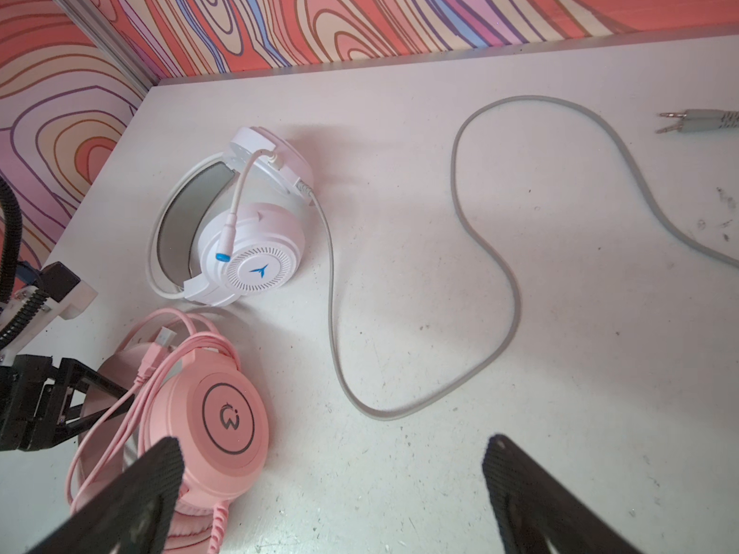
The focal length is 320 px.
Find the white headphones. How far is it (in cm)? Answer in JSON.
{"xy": [226, 253], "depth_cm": 20.6}
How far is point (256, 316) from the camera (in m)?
0.339
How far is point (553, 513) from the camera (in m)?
0.069
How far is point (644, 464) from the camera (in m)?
0.193
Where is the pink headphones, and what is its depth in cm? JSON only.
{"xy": [204, 408], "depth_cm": 23.3}
